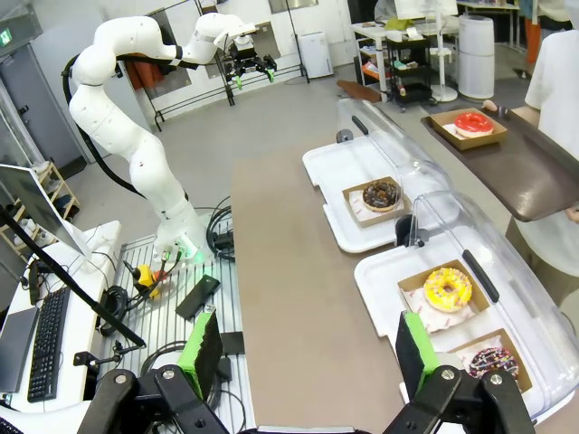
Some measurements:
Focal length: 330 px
range point column 300, row 268 to point column 76, row 161 (feet): 15.3
point column 436, row 54 depth from viewpoint (feet): 9.1
deeper of point column 457, row 344 and point column 266, row 265: point column 266, row 265
farther target (point column 76, row 161, point column 381, row 96): point column 76, row 161
